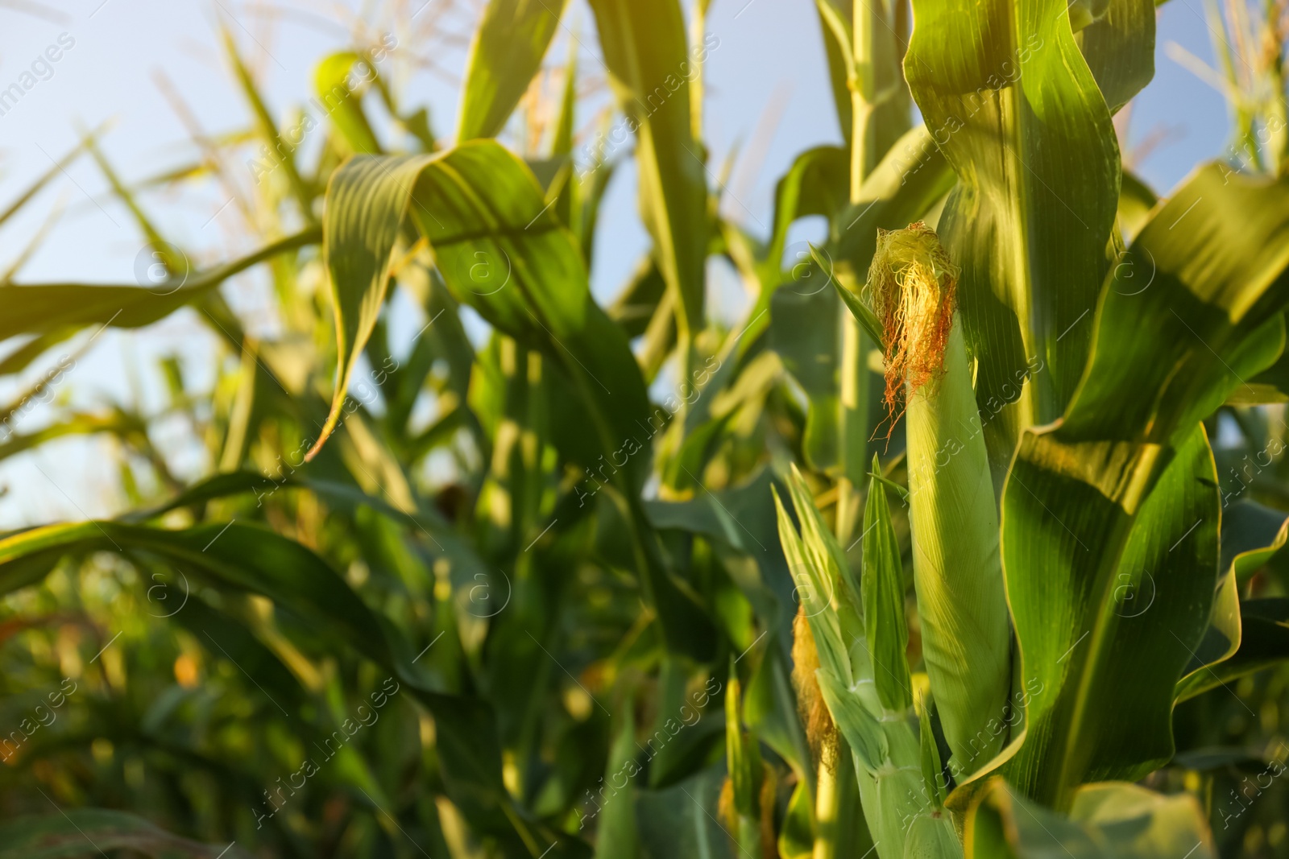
camera to the green husk located at (947, 493) distance pls
Report lengths in mm. Roughly is fine.
Answer:
379
Of the two, pixel (524, 665) and pixel (528, 209), which is closest to the camera?
Answer:
pixel (528, 209)
what is distance between the green husk located at (947, 493) and the drooping leaf located at (519, 303)
Report lengths in mm. Roughly is fine.
Answer:
361
distance pixel (1117, 18) and pixel (221, 635)
Report lengths in mm. Roughly is fine.
Answer:
817
Under 300 millimeters from the camera, the drooping leaf located at (519, 303)? Answer yes or no.
Answer:
no
which one is more distant pixel (221, 635) or pixel (1117, 18)
Answer:
pixel (221, 635)
